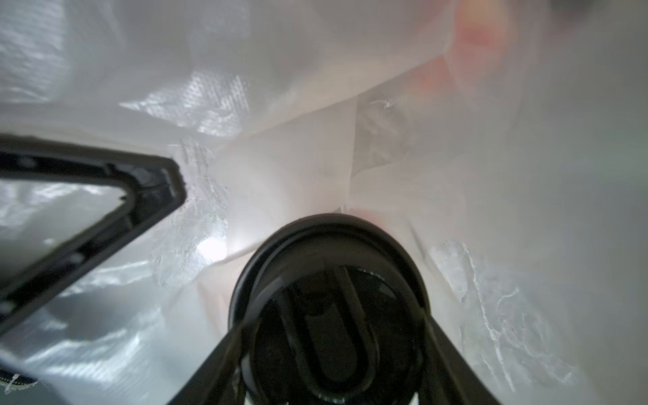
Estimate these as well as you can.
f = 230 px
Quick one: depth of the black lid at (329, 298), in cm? 8.4 cm
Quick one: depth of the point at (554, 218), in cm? 30.7 cm
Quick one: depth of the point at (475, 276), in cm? 30.9 cm
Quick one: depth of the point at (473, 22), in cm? 28.6 cm
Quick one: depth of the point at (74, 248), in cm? 6.2 cm
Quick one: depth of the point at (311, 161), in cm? 29.3 cm
